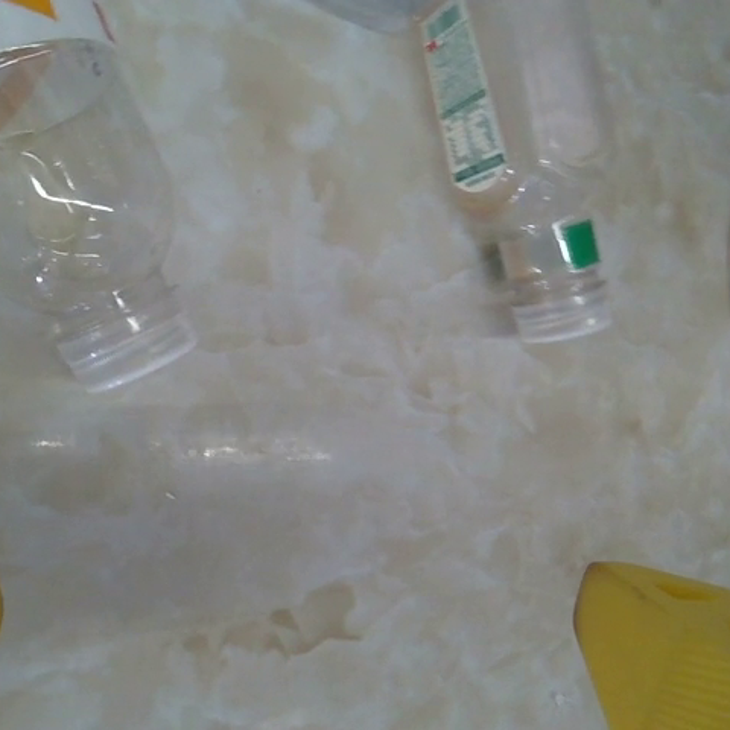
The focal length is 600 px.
Relative to the slimmer green-marked bottle at (539,228), does the gripper go toward or away from it when sliding slightly right in the camera's view? -> Toward
Would a robot that believes the slimmer green-marked bottle at (539,228) is further left than the white cap at (128,352) in this view be mistaken? -> Yes
Relative to the white cap at (128,352), is the camera's pointing error a rightward one? -> Yes
